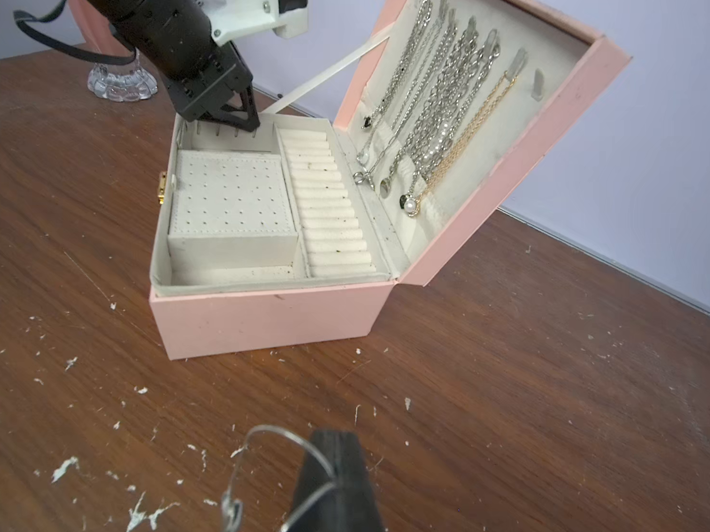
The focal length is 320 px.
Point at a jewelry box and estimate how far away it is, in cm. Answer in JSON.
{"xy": [287, 249], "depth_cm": 28.3}
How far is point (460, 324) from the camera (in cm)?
35.9
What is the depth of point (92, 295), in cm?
28.8
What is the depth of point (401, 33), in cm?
33.6
